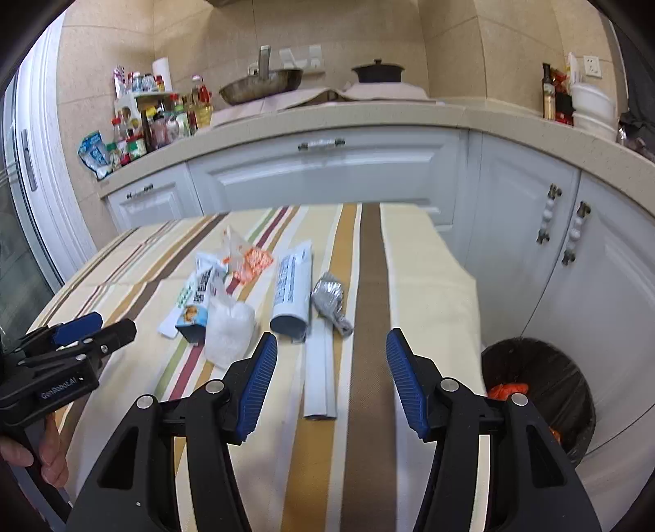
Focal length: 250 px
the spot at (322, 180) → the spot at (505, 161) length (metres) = 0.473
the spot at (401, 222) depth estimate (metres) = 0.343
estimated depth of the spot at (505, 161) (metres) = 0.431
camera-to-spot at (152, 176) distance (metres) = 0.583
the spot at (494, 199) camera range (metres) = 0.514
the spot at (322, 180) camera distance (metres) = 0.641
